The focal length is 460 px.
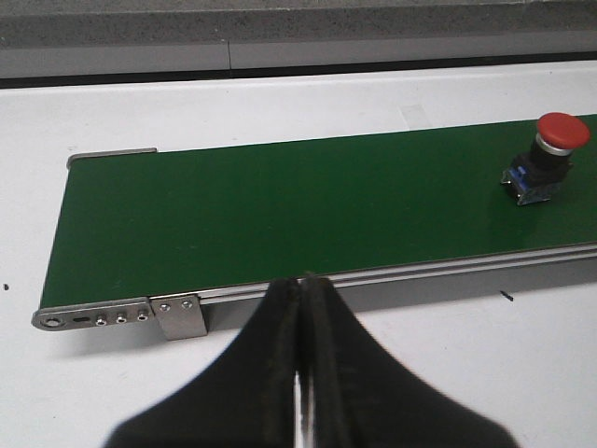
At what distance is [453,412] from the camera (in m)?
0.06

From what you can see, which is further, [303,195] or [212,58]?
[212,58]

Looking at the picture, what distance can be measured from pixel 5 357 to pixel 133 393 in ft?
0.36

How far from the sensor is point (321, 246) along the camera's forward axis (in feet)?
1.18

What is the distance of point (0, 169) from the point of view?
48.9 centimetres

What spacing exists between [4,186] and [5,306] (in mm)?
145

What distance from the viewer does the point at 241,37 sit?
21.97 inches

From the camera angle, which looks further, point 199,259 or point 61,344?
point 61,344

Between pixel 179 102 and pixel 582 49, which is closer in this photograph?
pixel 179 102

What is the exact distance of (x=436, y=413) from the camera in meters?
0.06

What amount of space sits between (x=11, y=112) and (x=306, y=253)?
0.42 meters

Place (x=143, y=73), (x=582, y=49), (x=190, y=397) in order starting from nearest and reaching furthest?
(x=190, y=397) → (x=143, y=73) → (x=582, y=49)

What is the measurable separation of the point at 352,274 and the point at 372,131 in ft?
0.83

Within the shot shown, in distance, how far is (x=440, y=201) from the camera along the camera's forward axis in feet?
1.29

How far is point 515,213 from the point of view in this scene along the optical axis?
38.8 centimetres

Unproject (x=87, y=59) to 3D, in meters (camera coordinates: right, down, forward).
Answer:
(-0.259, -0.176, 0.564)

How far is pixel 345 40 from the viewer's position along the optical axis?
0.58 metres

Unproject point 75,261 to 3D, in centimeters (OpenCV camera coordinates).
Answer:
(-16.7, 4.3, 34.3)

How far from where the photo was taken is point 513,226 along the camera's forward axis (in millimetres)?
379

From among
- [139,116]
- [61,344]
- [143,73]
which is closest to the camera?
[61,344]

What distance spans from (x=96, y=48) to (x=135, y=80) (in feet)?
0.20

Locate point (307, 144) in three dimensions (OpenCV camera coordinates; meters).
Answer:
(0.008, -0.056, 0.434)

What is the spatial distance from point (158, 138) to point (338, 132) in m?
0.21
